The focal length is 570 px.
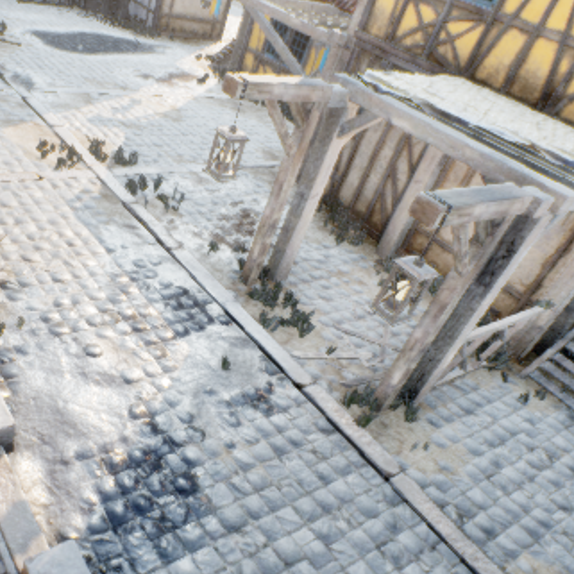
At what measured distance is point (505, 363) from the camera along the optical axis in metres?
9.01

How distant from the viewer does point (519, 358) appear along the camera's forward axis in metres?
9.61

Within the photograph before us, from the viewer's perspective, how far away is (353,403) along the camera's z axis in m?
7.30

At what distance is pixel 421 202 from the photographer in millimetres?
4991

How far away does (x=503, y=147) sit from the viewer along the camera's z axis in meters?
7.00

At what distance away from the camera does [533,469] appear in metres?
7.50

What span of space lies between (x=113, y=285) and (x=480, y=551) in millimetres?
5246

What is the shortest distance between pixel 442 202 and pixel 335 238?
19.8 feet

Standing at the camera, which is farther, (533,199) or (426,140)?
(426,140)

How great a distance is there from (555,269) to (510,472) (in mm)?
3514

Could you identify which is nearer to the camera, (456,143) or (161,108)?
(456,143)

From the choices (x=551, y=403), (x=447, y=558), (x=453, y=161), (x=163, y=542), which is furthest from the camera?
(x=453, y=161)

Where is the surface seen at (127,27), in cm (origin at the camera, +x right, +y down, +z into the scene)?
(-563, -892, 1957)

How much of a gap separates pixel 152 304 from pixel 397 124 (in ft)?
12.2

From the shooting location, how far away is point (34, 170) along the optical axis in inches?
371

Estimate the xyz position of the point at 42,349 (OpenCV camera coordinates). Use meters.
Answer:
(-2.82, 0.72, 6.11)

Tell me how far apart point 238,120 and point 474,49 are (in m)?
6.74

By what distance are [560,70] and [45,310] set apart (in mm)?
7772

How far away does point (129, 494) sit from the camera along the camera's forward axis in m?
5.05

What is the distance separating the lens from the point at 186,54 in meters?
19.1

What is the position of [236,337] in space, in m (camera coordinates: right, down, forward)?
(-0.72, 0.68, 7.58)

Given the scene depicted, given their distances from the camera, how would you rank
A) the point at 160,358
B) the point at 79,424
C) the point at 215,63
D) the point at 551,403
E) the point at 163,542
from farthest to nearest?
the point at 215,63 → the point at 551,403 → the point at 160,358 → the point at 79,424 → the point at 163,542

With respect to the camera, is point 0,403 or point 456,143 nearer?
point 0,403
